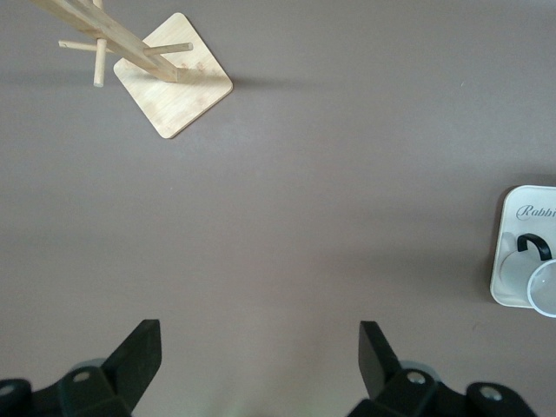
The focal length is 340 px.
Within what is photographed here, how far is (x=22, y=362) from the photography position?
2.301ft

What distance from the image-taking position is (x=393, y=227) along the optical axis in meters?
0.61

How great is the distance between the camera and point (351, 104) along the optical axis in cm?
58.9

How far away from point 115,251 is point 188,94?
33.3 centimetres

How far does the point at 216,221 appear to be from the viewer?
0.63 metres

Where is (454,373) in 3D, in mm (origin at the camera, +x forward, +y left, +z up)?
(644, -336, -311)

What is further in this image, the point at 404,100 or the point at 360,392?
the point at 360,392

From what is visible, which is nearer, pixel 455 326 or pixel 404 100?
pixel 404 100

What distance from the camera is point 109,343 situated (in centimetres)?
68.3

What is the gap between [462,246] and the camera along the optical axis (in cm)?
61.0

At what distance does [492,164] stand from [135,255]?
2.230 feet

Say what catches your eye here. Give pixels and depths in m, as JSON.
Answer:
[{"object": "cup", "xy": [543, 291], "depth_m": 0.555}]

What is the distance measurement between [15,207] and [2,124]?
6.21 inches

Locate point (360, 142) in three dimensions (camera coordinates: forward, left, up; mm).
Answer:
(596, -142, 124)

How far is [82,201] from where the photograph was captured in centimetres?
64.4

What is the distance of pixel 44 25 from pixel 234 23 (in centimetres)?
34.7

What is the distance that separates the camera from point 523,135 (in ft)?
1.89

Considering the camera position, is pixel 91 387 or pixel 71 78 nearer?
pixel 91 387
